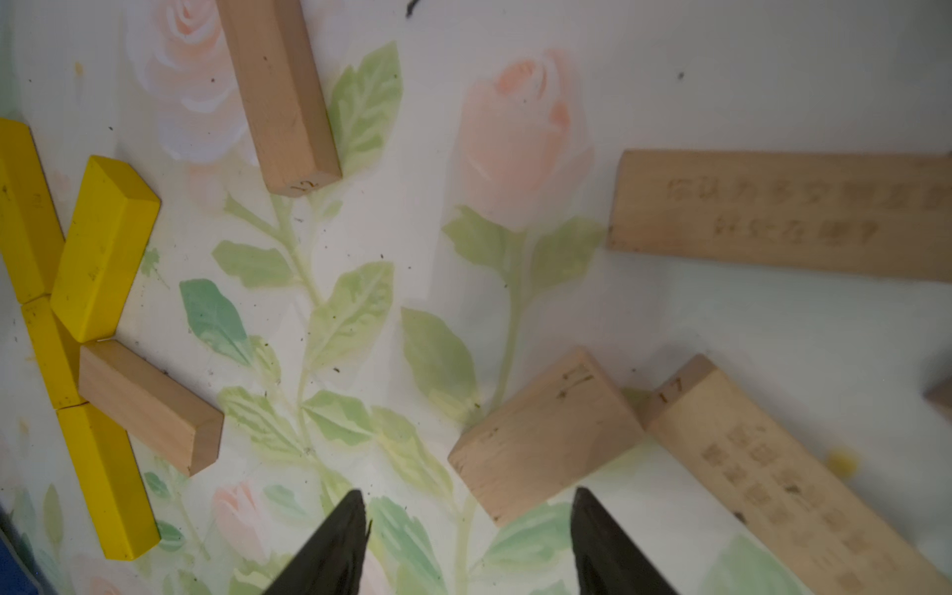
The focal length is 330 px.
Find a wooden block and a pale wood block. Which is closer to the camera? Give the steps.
Wooden block: pixel (566, 424), depth ≈ 11.1 cm
Pale wood block: pixel (176, 424), depth ≈ 16.7 cm
Comparison: 11.1 < 16.7
Closer: wooden block
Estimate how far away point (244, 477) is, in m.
0.179
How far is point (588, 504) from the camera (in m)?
0.086
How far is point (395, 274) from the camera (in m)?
0.135
